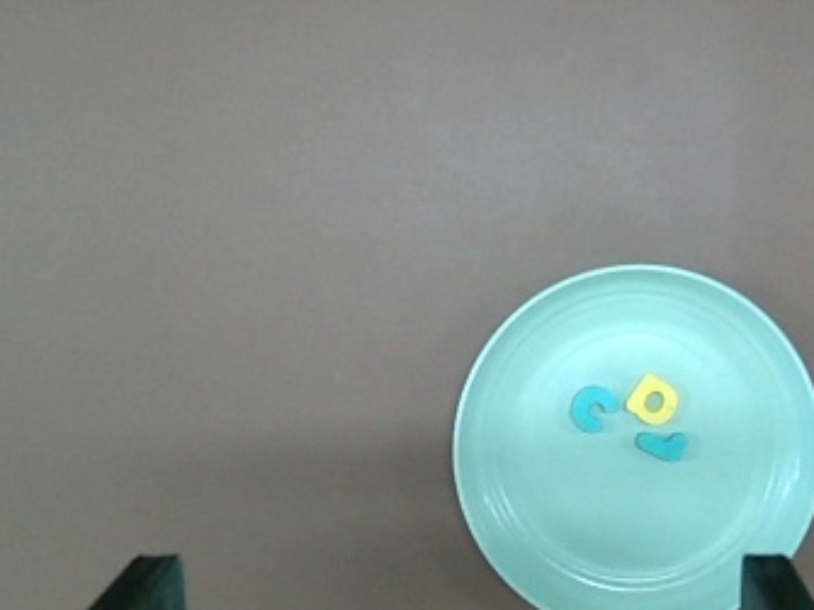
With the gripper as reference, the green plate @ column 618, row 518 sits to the right.
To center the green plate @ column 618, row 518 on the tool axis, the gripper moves 61 mm to the right and 133 mm down.
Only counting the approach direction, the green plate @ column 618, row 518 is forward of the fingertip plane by 344 mm.
